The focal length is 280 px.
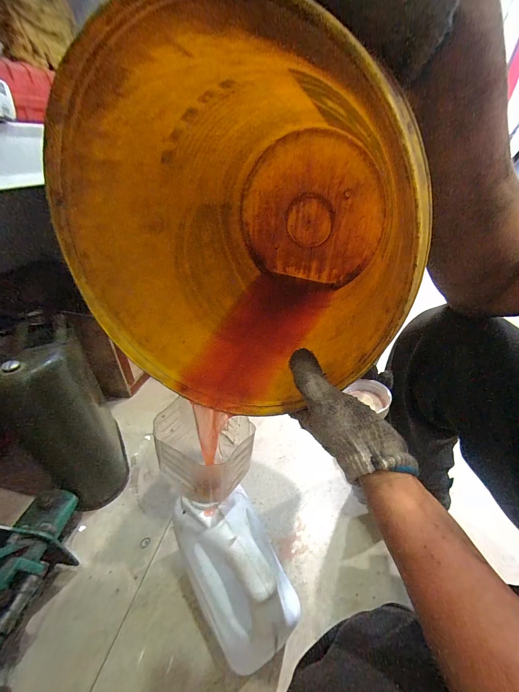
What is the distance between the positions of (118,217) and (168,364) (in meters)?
0.165

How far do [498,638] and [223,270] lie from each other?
504mm

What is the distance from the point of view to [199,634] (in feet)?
1.464

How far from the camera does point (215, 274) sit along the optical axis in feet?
1.585

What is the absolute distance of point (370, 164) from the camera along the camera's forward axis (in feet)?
1.467

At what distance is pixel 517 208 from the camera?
0.217 m

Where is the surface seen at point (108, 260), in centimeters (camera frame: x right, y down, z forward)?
(-15.9, -9.0, 32.3)

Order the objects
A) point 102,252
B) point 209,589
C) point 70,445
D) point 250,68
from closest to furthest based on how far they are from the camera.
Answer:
point 250,68 < point 102,252 < point 209,589 < point 70,445

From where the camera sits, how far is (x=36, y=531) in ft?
1.469

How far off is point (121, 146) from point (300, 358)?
0.256 m

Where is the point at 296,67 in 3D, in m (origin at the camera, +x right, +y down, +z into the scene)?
(0.031, -0.221, 0.239)

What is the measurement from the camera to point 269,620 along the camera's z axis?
11.29 inches

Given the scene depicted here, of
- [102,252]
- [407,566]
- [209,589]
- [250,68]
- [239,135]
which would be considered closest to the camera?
[407,566]

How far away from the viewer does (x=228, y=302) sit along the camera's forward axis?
481 millimetres

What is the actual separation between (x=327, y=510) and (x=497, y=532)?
358mm

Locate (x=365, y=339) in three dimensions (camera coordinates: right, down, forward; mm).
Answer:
(100, -5, 258)

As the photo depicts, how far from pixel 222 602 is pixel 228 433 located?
0.220 meters

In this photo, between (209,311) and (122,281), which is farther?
(209,311)

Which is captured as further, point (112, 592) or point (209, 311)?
point (112, 592)

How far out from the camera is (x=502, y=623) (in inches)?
5.36

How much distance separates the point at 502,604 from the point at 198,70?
43.1 centimetres

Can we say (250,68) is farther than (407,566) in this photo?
Yes

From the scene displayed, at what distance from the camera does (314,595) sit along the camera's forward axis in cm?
47.7
